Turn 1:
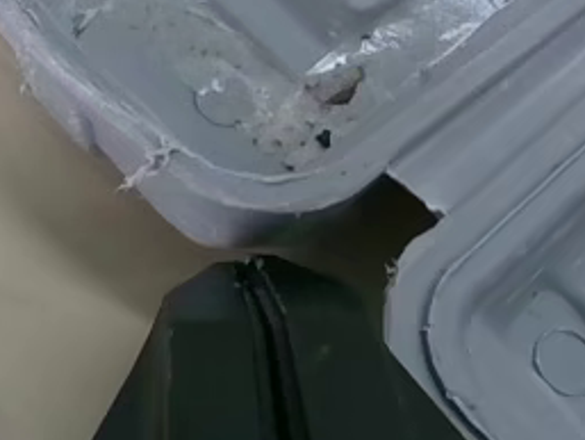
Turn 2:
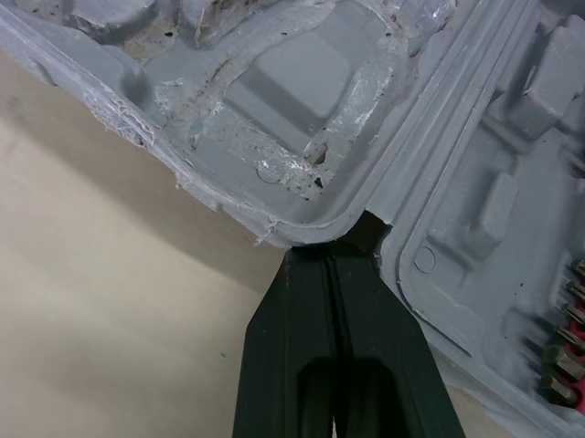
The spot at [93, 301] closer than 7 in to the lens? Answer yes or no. yes
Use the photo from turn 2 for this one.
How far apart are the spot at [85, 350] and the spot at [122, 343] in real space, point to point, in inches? approx. 0.3 in
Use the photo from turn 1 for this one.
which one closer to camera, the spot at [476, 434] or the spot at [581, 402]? the spot at [476, 434]
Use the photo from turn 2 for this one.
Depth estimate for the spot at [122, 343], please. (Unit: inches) approx. 3.6 in
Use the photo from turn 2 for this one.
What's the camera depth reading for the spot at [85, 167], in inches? approx. 3.9 in
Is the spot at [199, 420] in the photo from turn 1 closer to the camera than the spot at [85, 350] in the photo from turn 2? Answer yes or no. yes
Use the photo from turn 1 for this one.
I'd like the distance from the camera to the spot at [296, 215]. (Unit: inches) approx. 3.5 in
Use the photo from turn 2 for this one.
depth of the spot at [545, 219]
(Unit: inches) approx. 5.0 in
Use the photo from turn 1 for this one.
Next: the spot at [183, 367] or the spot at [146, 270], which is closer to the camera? the spot at [183, 367]
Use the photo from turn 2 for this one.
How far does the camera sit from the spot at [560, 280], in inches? approx. 4.7 in
